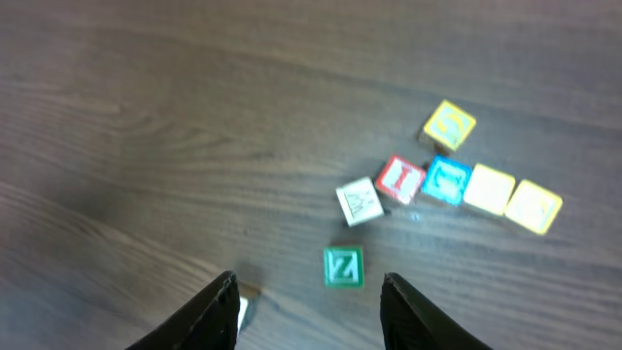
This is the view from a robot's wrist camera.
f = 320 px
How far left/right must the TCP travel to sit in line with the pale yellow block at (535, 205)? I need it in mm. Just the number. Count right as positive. 161
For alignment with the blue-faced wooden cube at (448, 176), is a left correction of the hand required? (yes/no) No
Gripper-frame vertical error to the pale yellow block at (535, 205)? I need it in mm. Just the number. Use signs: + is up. -42
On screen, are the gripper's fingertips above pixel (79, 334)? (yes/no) Yes
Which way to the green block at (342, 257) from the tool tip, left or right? right
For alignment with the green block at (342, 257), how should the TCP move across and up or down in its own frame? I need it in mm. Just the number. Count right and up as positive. 26, -88
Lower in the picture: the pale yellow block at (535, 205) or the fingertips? The fingertips
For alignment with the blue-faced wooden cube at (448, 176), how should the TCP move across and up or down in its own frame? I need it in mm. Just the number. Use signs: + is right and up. 105, -29
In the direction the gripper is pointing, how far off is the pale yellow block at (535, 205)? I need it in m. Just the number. 0.122
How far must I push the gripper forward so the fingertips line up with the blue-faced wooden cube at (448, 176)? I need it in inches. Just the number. 5.7
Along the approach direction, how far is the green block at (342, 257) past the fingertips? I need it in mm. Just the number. 123
